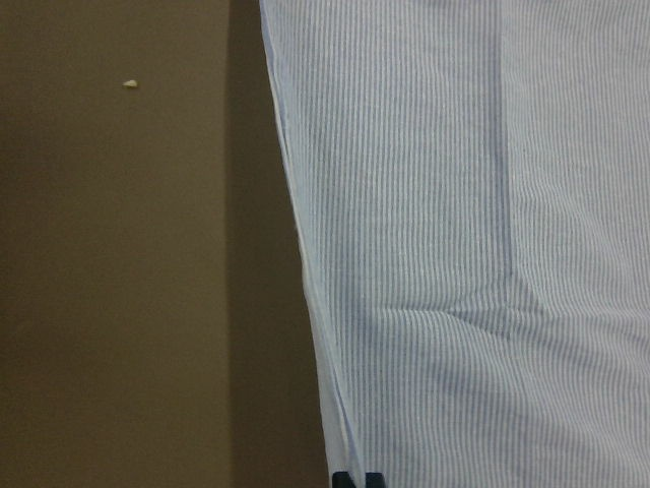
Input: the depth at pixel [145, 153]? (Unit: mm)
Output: 202 mm
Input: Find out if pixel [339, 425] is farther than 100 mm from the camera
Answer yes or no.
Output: yes
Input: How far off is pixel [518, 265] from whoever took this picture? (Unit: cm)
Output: 22.3 cm
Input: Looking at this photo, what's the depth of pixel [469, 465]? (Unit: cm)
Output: 20.1 cm
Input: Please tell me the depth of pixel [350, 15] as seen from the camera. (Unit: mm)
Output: 231 mm
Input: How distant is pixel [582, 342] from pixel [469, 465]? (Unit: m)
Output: 0.079 m
